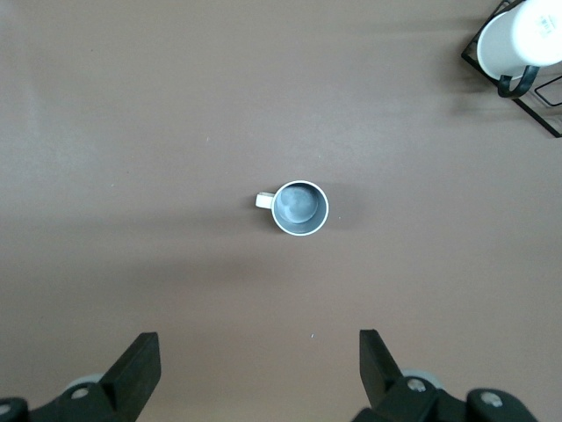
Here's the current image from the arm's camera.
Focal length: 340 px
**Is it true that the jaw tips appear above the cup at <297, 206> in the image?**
No.

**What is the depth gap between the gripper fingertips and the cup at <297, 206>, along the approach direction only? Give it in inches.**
Around 16.9 inches.

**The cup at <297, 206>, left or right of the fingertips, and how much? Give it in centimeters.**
3.9 centimeters to the right.

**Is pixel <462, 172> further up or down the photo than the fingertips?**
Up.

